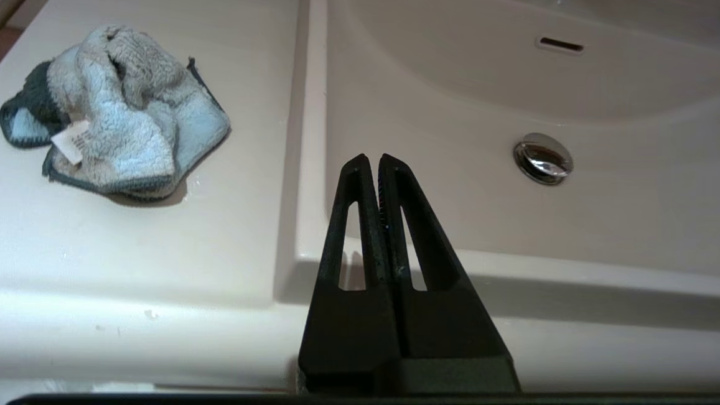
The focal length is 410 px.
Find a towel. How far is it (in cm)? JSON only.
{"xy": [115, 83], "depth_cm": 24.0}
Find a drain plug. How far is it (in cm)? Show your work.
Position in the image: (544, 160)
Edges: (521, 139), (564, 178)
Size in pixels = sqrt((564 - 521)**2 + (178 - 139)**2) = 58 px
Actual size ~ 6.3 cm
Depth = focal length * actual size / size in pixels = 410 * 6.3 / 58 = 44.5 cm
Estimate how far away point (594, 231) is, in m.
0.417
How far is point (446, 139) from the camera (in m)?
0.442
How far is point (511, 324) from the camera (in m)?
0.271
